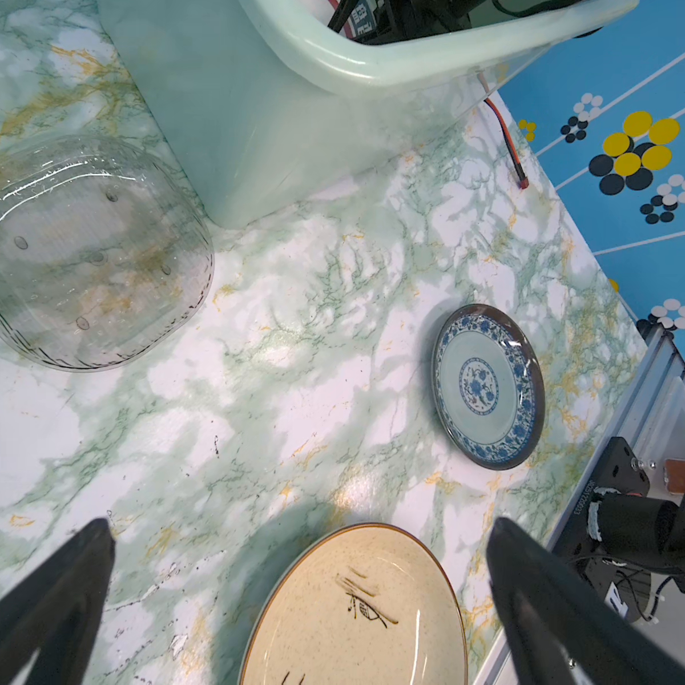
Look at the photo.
If the gripper were to line up with the cream plate at (360, 619), would it shift left or right?
(A) right (B) left
Answer: (A)
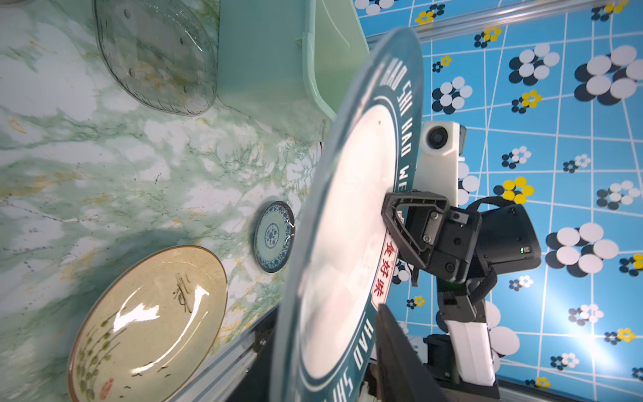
If the gripper were to line up with the plastic bin at (293, 48), would it shift left or right?
(A) left (B) right
Answer: (A)
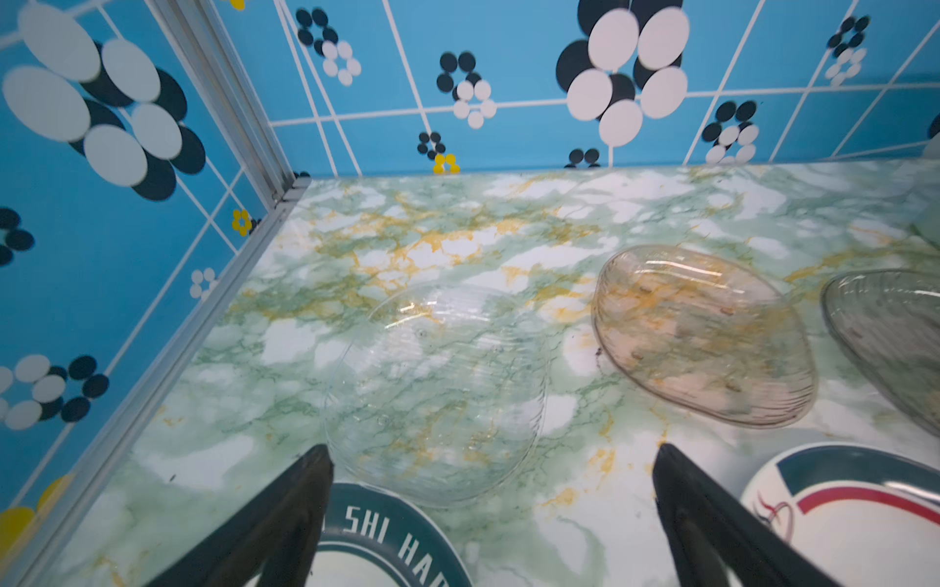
If the gripper were to line up with the plate at (847, 500), would it shift left or right?
(A) left (B) right
Answer: (B)
